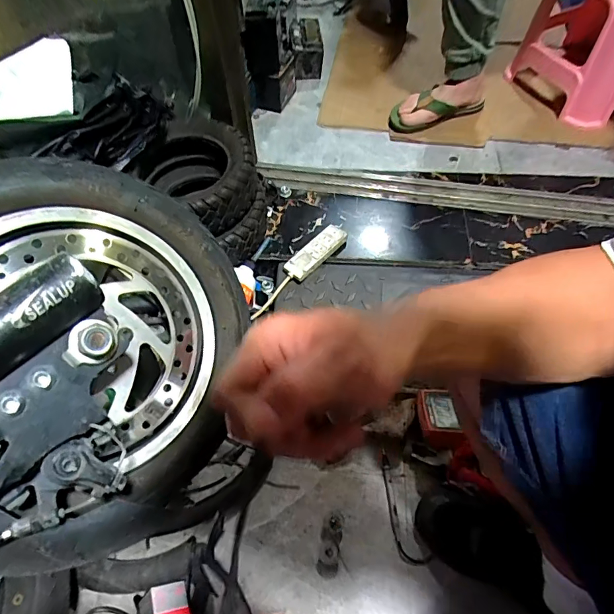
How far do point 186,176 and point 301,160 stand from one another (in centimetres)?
28.8

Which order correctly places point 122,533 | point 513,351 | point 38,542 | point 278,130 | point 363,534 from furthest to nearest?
point 278,130, point 363,534, point 513,351, point 122,533, point 38,542

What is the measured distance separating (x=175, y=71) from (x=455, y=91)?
2.108 feet

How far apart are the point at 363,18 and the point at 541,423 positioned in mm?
1436

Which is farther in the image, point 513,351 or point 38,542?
point 513,351

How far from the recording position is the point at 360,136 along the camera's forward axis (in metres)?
1.054

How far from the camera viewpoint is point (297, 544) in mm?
661

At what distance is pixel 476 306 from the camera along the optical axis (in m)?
0.302

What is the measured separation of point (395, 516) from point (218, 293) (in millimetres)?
528

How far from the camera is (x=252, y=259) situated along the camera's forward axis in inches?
34.77

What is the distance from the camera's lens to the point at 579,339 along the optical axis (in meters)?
0.322

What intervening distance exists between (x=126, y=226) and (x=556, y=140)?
1.111 metres

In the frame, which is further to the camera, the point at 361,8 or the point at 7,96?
the point at 361,8

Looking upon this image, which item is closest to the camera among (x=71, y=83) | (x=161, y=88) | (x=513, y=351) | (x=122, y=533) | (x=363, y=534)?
(x=122, y=533)

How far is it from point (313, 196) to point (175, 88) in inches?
13.52

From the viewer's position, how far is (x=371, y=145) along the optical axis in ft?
3.424

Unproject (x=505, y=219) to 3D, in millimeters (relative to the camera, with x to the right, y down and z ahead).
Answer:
(415, -182, 902)

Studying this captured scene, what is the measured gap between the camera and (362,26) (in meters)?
1.342

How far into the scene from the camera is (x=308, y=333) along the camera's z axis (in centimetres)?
23.9

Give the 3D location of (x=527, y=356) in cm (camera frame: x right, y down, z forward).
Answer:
(16.4, 3.7, 32.1)

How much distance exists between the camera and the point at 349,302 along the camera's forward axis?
857 millimetres

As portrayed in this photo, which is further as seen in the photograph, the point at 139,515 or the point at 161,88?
the point at 161,88

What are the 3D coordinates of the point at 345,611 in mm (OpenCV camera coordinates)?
(55, 434, 614)
